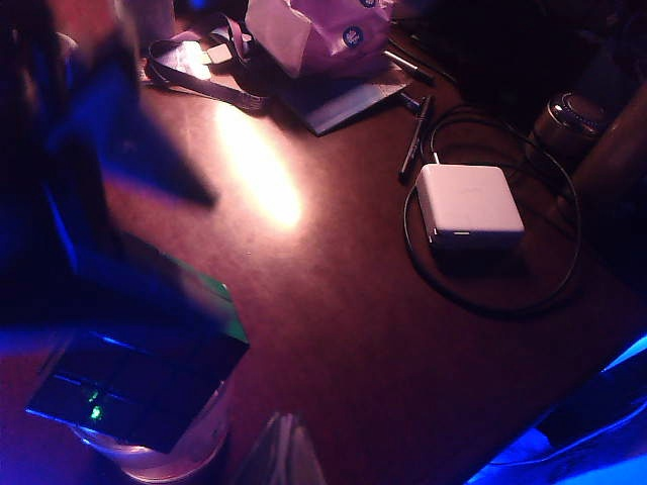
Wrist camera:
(1) Looking at the image, is the white power adapter near (x=468, y=206) situated on the gripper's left or right?
Solution: right
(2) In gripper-forward terms, how far away is the white power adapter near (x=468, y=206) from the tips in metres? Number only.
Solution: 0.297
